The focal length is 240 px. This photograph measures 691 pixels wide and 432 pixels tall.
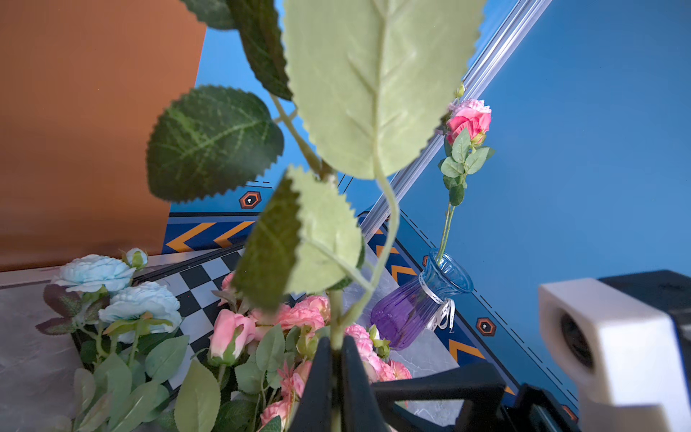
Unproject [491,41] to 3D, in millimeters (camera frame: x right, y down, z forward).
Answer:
(368, -384, 581)

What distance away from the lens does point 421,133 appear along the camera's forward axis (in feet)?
0.22

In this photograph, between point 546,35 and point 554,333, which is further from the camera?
point 546,35

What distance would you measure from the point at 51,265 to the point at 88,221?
0.304ft

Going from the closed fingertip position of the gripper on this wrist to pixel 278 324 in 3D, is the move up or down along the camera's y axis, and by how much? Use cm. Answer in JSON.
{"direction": "down", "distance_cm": 8.9}

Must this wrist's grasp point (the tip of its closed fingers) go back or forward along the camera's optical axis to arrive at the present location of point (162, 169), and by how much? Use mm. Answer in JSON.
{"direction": "back", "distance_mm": 30}

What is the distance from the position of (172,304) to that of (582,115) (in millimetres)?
796

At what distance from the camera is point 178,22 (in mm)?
263

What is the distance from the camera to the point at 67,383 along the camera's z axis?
271 mm

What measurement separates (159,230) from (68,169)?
150 mm

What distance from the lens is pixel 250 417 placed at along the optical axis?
266 mm

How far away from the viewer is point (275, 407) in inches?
10.60

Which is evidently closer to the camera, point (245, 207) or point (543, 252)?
point (245, 207)

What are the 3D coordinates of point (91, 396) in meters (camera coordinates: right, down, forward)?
(-0.225, 0.158, 0.220)

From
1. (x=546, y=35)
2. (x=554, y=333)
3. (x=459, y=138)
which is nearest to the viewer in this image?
(x=554, y=333)

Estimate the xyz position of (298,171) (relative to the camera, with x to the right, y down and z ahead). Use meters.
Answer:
(-0.011, -0.011, 0.068)

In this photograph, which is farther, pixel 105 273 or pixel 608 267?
pixel 608 267

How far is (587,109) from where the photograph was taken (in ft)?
1.62

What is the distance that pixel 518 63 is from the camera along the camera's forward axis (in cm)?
57.3

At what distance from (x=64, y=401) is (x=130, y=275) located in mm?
130

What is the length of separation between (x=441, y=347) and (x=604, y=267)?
381 mm

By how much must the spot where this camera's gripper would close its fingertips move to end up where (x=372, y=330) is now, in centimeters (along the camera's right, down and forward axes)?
(6.5, 15.9, 36.3)

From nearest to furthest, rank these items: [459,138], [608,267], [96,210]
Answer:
[96,210], [459,138], [608,267]

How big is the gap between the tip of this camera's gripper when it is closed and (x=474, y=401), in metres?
0.11

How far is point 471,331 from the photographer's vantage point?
644 millimetres

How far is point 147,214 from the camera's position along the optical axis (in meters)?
0.39

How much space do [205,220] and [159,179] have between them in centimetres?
44.9
